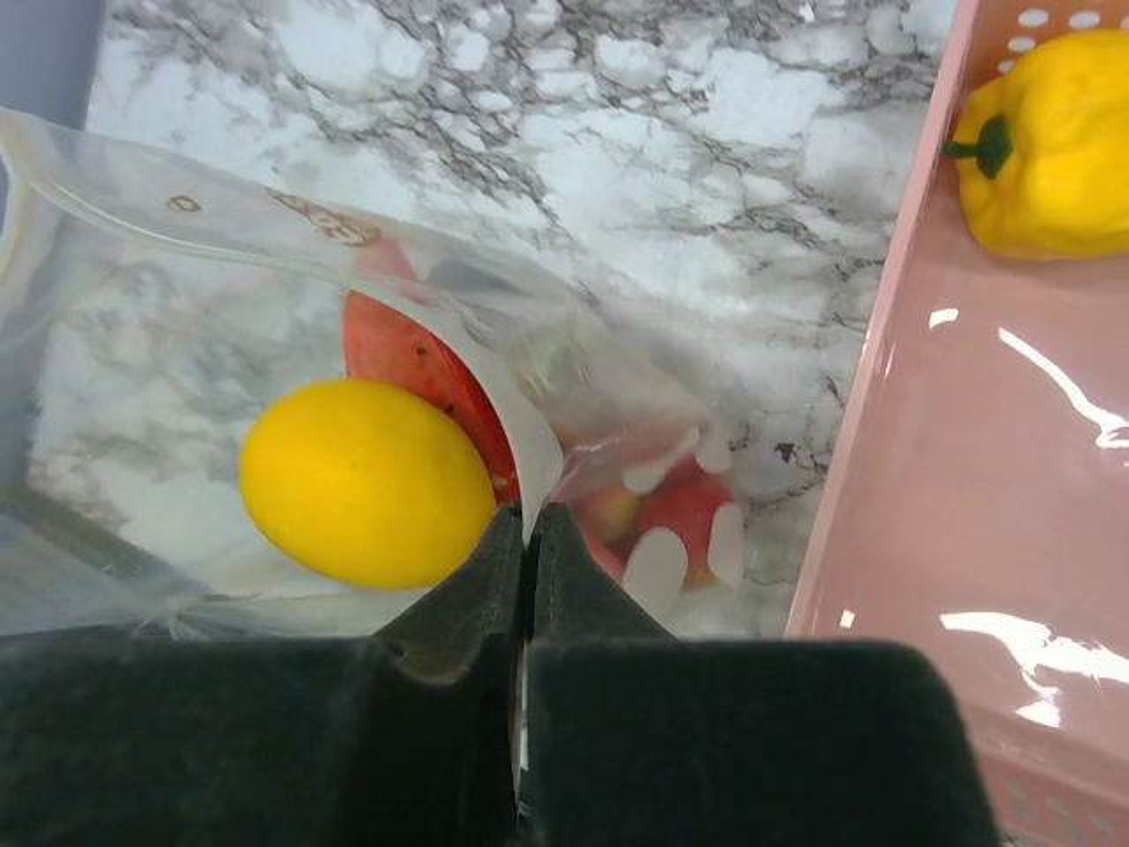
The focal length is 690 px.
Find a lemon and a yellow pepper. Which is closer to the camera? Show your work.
Lemon: pixel (362, 480), depth ≈ 19.6 cm
Yellow pepper: pixel (1041, 136), depth ≈ 21.8 cm
Comparison: 19.6 < 21.8
Closer: lemon
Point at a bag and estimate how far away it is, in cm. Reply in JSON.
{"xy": [179, 292], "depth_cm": 45.6}
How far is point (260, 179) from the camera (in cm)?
42.7
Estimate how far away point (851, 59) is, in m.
0.301
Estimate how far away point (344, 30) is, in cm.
39.9
